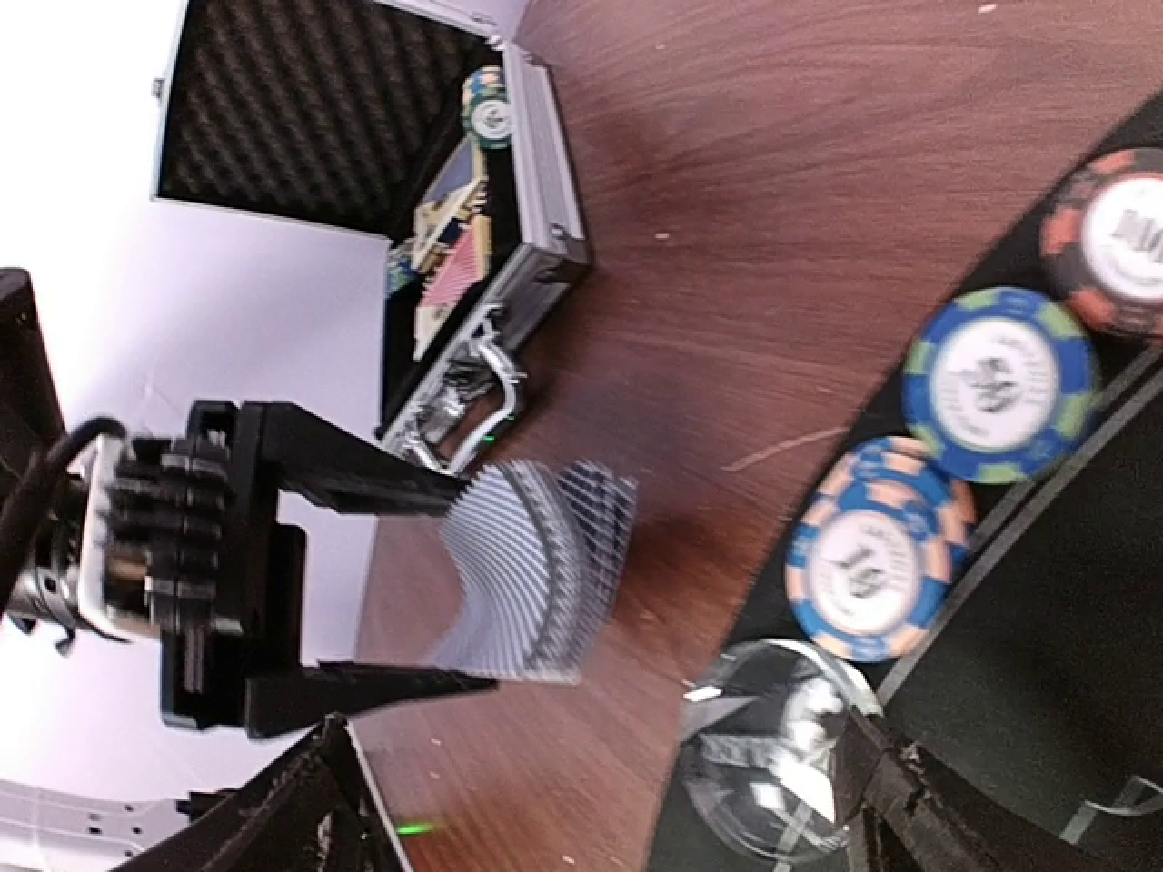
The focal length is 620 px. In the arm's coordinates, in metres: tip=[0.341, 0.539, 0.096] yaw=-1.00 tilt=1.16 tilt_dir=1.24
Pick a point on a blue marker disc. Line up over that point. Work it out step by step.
Blue marker disc: pixel (1000, 371)
Spot straight below the gripper: (834, 718)
Offset right in the image ≈ 0.058 m
Offset up in the image ≈ 0.064 m
Image right, in the arm's axes = (cos(yaw), sin(yaw)) = (cos(-1.00), sin(-1.00)) = (0.540, -0.841)
Image up, in the arm's axes = (-sin(yaw), cos(yaw)) = (0.841, 0.540)
Move = offset right × image right + offset up × image up = 0.058 × (0.540, -0.841) + 0.064 × (0.841, 0.540) = (0.085, -0.014) m
New position = tip + move = (0.341, 0.539) + (0.085, -0.014) = (0.426, 0.525) m
Distance to move = √(0.085² + (-0.014)²) = 0.086 m
Lined up before moving (within 0.02 m)? 0.086 ≥ 0.02, so no
